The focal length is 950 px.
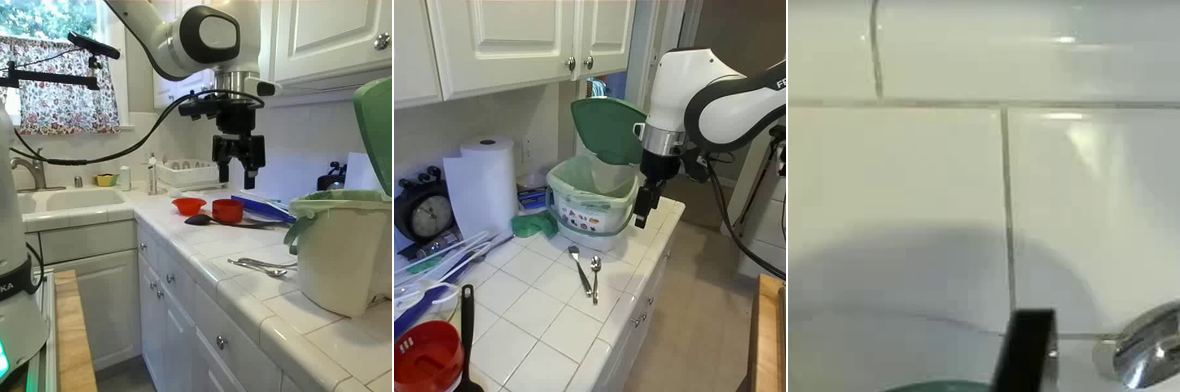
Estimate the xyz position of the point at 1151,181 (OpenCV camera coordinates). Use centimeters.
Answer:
(6.9, -0.6, 38.7)

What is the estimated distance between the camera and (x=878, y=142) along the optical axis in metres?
0.40

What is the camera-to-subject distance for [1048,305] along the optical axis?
0.41m

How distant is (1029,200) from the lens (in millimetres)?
399

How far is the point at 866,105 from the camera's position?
396 mm

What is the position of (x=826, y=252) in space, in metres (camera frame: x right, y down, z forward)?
(-0.066, 0.025, 0.422)

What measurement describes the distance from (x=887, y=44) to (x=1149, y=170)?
0.12 metres

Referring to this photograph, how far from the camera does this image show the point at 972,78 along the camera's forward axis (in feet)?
1.26

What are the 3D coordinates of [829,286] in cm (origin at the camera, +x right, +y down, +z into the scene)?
(-6.5, 4.0, 42.8)

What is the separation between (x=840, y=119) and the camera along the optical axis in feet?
1.31

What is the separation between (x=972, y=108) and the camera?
0.39m

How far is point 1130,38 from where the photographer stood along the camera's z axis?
369mm

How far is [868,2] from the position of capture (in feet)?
1.26
